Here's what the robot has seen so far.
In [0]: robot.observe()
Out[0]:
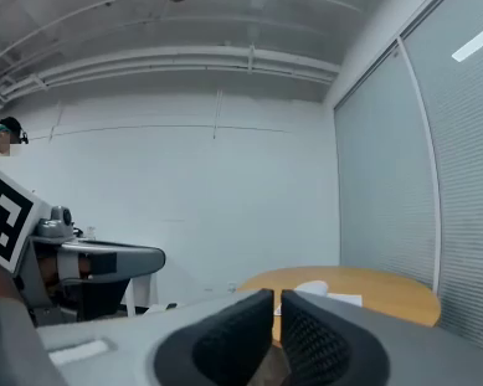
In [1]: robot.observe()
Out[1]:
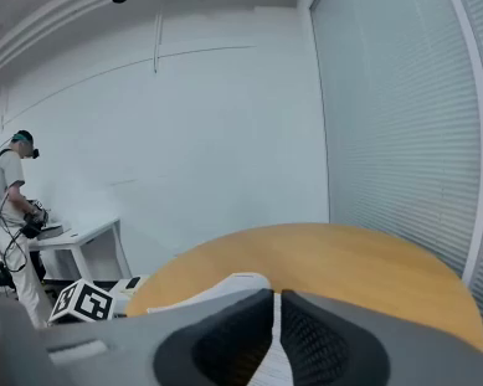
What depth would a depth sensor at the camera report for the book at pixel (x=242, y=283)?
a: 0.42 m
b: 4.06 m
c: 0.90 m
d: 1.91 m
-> a
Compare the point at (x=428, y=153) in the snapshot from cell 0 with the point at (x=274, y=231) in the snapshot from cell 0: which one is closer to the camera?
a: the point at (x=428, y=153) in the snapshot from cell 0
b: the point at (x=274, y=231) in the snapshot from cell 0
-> a
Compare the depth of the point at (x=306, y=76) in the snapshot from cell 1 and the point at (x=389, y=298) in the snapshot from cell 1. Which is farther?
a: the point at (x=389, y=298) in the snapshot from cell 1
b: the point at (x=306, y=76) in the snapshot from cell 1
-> b
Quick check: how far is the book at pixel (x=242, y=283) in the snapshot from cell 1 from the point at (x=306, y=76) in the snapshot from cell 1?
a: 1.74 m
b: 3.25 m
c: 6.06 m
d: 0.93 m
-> a
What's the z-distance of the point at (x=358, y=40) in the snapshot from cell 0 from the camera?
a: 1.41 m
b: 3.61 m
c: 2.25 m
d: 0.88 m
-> a
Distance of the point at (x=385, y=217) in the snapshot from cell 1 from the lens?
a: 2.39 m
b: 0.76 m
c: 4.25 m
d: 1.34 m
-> b
